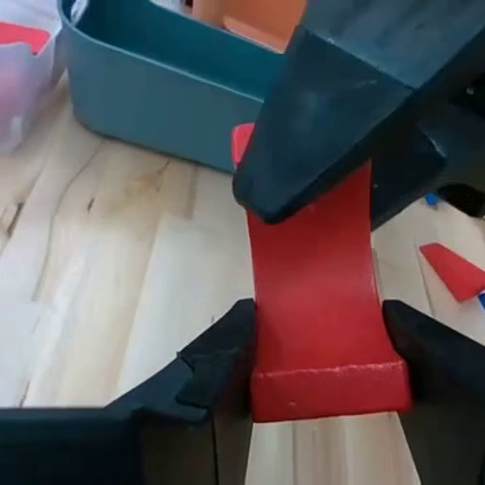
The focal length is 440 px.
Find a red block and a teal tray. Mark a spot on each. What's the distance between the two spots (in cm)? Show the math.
Red block: pixel (465, 278), depth ≈ 37.0 cm
Teal tray: pixel (171, 78), depth ≈ 27.0 cm
Difference across the image ≈ 26.0 cm
Depth difference = 37.0 - 27.0 = 10.0 cm
Total distance = sqrt(difference across the image^2 + depth difference^2) = sqrt(26.0^2 + 10.0^2) = 27.9 cm
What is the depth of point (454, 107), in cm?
13.6
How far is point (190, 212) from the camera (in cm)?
31.1
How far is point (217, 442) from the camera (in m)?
0.06
